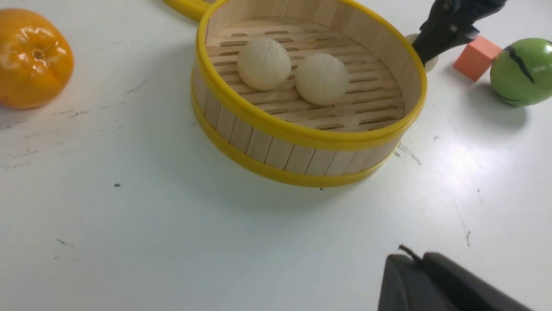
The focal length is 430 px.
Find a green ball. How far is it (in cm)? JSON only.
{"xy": [521, 71], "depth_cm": 47.6}
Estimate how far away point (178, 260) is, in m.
0.33
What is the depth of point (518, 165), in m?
0.48
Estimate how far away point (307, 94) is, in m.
0.40
